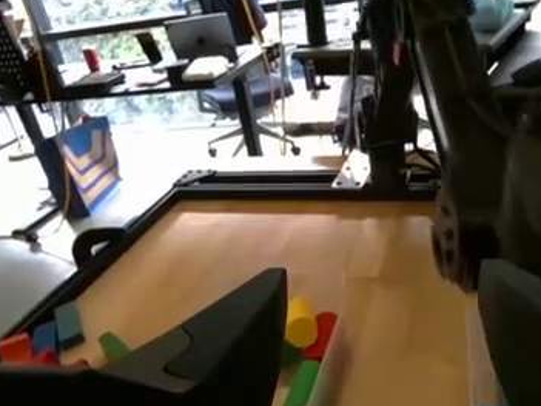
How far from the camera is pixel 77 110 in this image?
10.932ft

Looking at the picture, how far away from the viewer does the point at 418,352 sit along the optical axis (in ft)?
1.557

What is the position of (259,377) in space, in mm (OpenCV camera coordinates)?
(-2, 28, 82)

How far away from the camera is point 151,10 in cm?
347.6

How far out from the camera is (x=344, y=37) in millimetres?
1167

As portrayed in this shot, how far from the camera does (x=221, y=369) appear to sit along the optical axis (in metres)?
0.063

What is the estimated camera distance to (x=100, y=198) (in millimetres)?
3266

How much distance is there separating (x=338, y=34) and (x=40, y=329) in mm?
890

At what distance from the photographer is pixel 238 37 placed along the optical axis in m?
2.600

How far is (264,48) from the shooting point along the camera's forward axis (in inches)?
101.23

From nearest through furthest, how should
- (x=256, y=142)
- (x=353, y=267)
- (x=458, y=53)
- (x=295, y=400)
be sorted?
(x=458, y=53) < (x=295, y=400) < (x=353, y=267) < (x=256, y=142)

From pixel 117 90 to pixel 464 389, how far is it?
6.992 ft

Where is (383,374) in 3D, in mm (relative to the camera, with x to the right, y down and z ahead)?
(106, 161, 461)

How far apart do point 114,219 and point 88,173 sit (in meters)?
0.375

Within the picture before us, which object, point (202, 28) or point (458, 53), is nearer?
point (458, 53)

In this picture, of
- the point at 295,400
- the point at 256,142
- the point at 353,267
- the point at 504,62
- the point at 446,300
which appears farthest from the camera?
the point at 256,142

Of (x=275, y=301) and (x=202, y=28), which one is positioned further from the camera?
(x=202, y=28)

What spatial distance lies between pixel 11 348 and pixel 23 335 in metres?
0.020

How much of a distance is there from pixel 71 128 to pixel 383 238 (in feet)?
9.103

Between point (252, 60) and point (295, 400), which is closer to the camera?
point (295, 400)

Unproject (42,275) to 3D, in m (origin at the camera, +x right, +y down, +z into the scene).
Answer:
(-1.132, 0.363, 2.620)

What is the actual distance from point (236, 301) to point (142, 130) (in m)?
4.011

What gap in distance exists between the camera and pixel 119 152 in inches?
153.67
